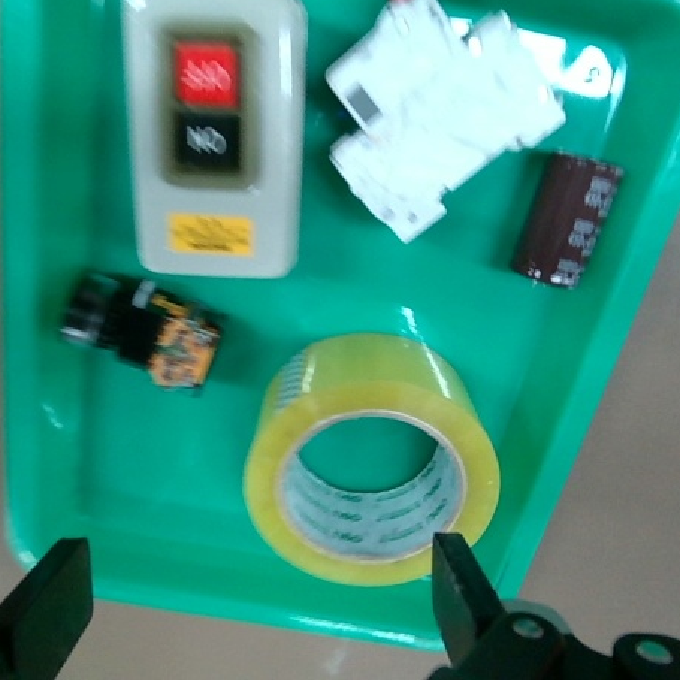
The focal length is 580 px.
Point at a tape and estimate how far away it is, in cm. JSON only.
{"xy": [350, 537], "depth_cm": 28.2}
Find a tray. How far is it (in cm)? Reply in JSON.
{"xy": [124, 464], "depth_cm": 31.1}
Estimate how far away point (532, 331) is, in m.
0.272
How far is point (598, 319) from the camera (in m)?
0.241
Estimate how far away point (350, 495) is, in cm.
31.1
